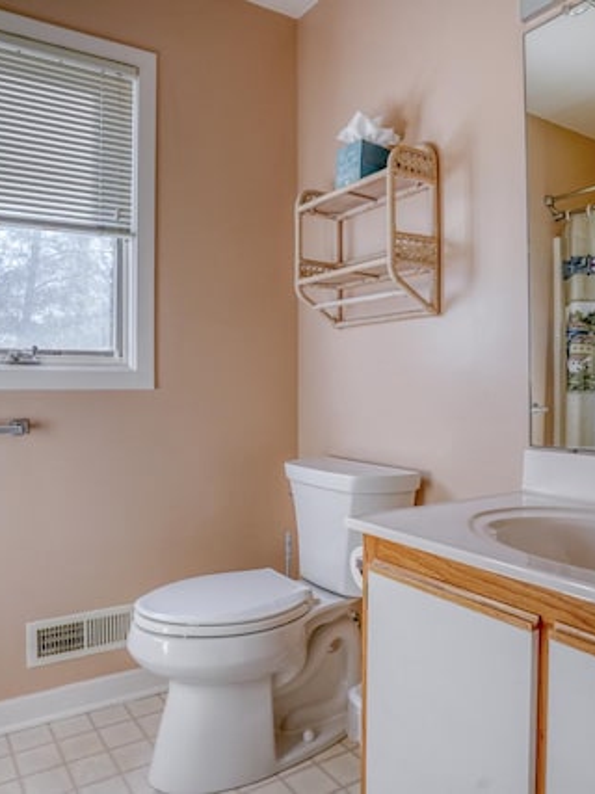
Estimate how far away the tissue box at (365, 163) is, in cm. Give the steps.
Opposite edges: (335, 163), (387, 163)
Real size ≈ 15.1 cm
Apparent size = 387 - 335 = 52 px
Focal length ≈ 610 px
Distance from the camera = focal length * real size / apparent size = 610 * 15.1 / 52 = 177.1 cm
